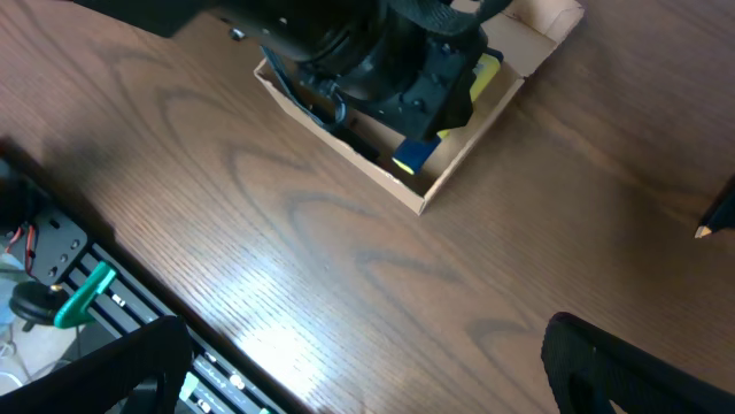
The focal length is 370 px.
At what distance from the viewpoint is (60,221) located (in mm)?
406

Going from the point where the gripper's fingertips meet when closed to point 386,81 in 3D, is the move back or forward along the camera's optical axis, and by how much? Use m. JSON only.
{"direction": "forward", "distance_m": 0.097}

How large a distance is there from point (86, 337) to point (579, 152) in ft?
1.875

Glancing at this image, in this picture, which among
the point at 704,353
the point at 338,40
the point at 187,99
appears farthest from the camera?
the point at 187,99

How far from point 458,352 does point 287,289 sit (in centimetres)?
18.8

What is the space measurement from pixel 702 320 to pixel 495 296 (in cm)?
19.6

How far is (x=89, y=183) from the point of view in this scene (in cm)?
43.7

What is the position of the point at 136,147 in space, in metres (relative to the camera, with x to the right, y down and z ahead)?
(-0.269, -0.068, 0.437)

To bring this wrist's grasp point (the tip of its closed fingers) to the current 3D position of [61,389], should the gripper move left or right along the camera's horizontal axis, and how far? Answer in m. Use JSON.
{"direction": "left", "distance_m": 0.048}

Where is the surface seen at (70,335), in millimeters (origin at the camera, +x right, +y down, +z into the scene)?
(-326, 144, 410)

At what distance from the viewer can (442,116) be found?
0.655 ft

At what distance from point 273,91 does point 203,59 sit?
172mm

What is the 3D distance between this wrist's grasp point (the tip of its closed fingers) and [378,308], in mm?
302

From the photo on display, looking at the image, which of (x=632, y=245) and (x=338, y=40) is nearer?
(x=338, y=40)

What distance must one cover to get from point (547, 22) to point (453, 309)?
316mm

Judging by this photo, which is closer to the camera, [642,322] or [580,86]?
[642,322]

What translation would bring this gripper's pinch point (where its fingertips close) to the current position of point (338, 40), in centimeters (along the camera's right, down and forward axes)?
(-1.1, -10.6, 6.6)

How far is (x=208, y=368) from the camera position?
1.243ft

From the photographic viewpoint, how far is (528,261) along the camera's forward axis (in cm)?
38.0

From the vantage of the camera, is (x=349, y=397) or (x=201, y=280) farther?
(x=201, y=280)

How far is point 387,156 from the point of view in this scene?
40.4cm

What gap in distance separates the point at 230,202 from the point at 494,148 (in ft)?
0.971

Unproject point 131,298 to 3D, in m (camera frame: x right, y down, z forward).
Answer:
(-0.248, 0.099, 0.394)

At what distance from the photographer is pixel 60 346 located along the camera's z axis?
1.343ft

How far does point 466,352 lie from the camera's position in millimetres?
374

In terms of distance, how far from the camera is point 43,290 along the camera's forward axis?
0.389 m

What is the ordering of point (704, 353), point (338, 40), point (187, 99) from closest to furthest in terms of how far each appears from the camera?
point (338, 40) < point (704, 353) < point (187, 99)
